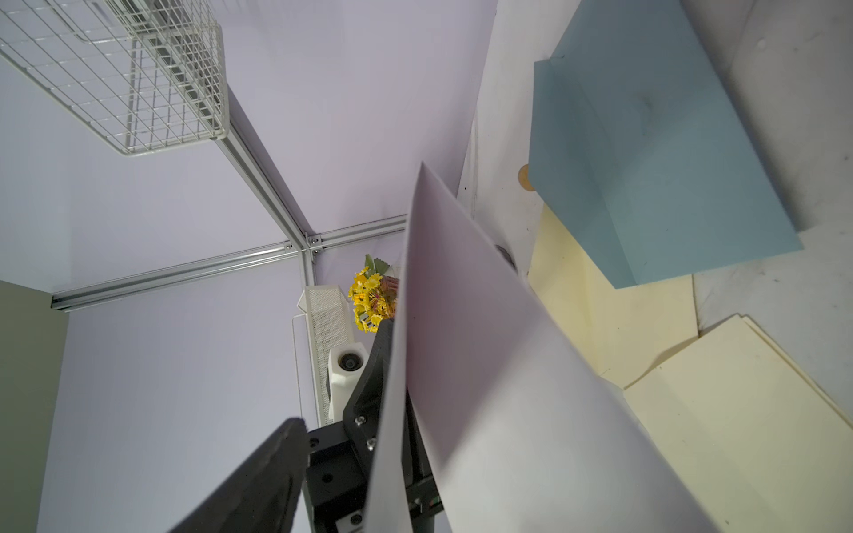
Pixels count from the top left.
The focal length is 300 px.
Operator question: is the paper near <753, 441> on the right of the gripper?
Yep
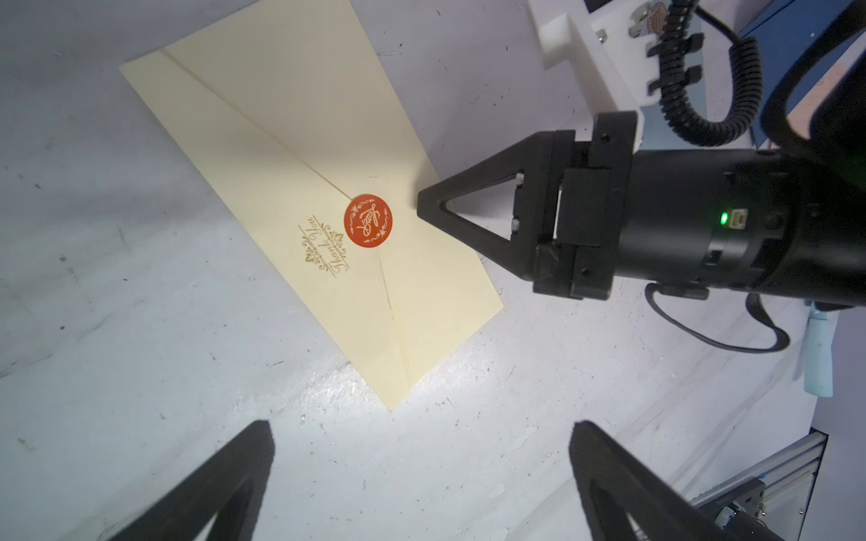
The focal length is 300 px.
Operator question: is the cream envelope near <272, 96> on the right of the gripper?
Nope
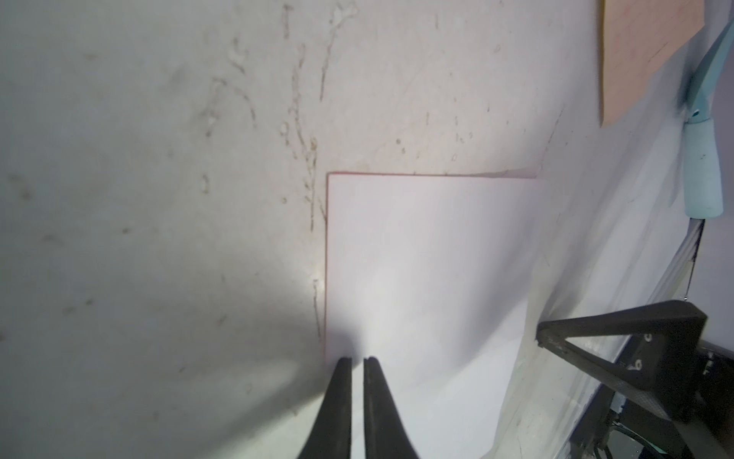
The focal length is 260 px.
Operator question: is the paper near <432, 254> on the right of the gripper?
Yep
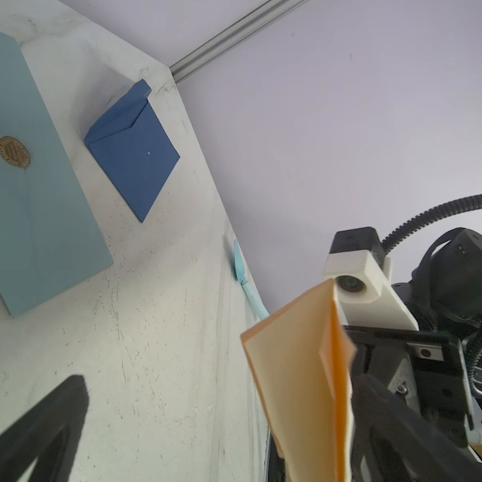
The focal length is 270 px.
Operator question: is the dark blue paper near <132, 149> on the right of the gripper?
Nope
